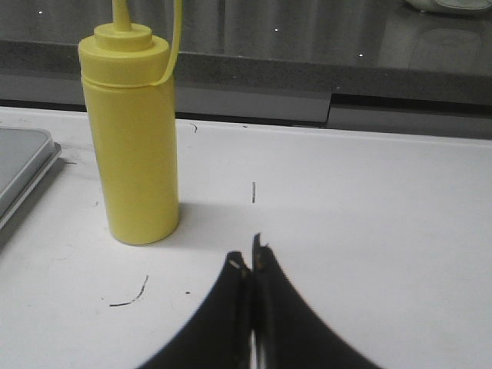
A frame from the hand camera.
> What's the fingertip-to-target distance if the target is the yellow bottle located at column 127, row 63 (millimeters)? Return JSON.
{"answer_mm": 178}
